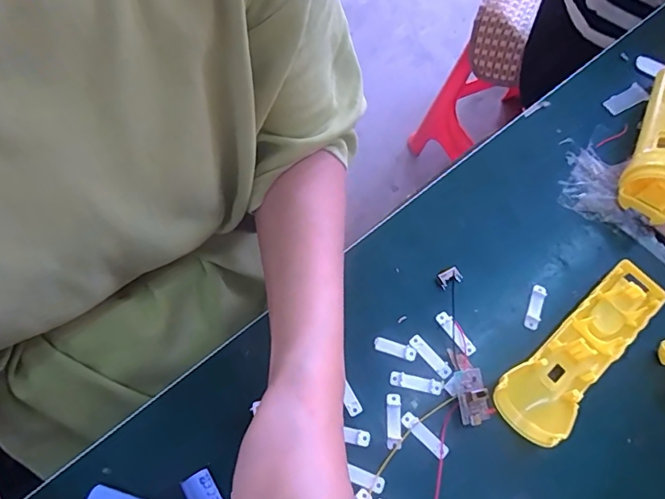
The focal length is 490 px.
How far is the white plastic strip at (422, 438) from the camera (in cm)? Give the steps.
Opposite edges: (403, 415), (446, 455)
Actual size ≈ 4.1 cm
Size in pixels = √((446 − 403)² + (455 − 415)²) = 59 px
Distance from the camera = focal length × actual size ÷ size in pixels = 490 × 4.1 ÷ 59 = 34.1 cm
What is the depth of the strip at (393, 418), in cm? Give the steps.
Opposite edges: (391, 393), (391, 449)
Actual size ≈ 3.9 cm
Size in pixels = 449 − 393 = 56 px
Distance from the camera = focal length × actual size ÷ size in pixels = 490 × 3.9 ÷ 56 = 34.1 cm
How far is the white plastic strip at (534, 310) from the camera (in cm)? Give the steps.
Opposite edges: (541, 285), (530, 330)
Actual size ≈ 3.6 cm
Size in pixels = √((541 − 530)² + (330 − 285)²) = 46 px
Distance from the camera = focal length × actual size ÷ size in pixels = 490 × 3.6 ÷ 46 = 38.3 cm
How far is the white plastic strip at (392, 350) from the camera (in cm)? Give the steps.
Opposite edges: (374, 342), (416, 355)
Actual size ≈ 3.3 cm
Size in pixels = √((416 − 374)² + (355 − 342)²) = 44 px
Distance from the camera = focal length × actual size ÷ size in pixels = 490 × 3.3 ÷ 44 = 36.8 cm
